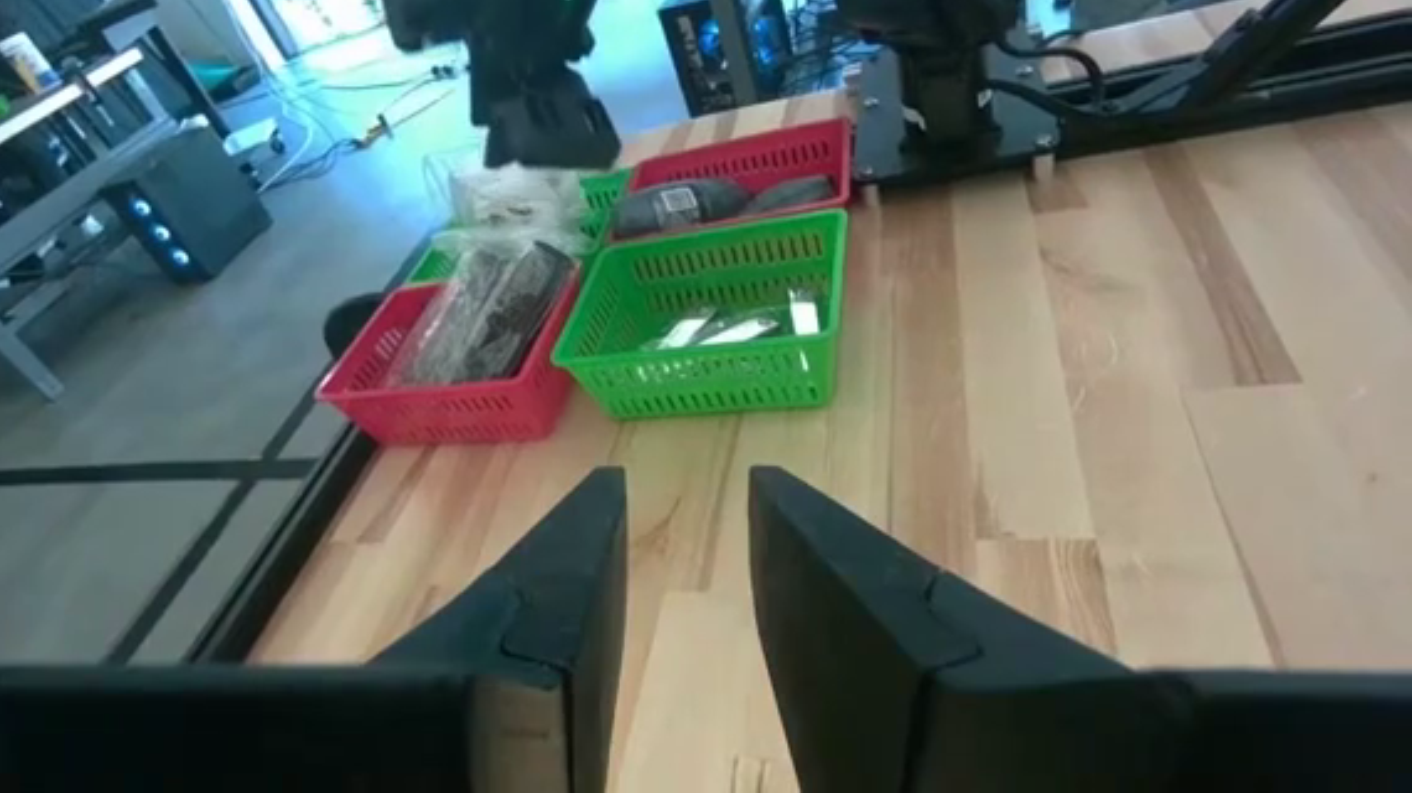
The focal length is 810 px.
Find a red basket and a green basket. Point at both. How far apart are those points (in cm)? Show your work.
Red basket: pixel (496, 410), depth ≈ 46.0 cm
Green basket: pixel (732, 268), depth ≈ 48.8 cm
Difference across the image ≈ 16.2 cm
Depth difference = 48.8 − 46.0 = 2.8 cm
Distance = √(difference across the image² + depth difference²) = √(16.2² + 2.8²) = 16.4 cm
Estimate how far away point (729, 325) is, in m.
0.480
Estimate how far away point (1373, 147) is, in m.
0.421
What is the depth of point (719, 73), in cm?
245.9
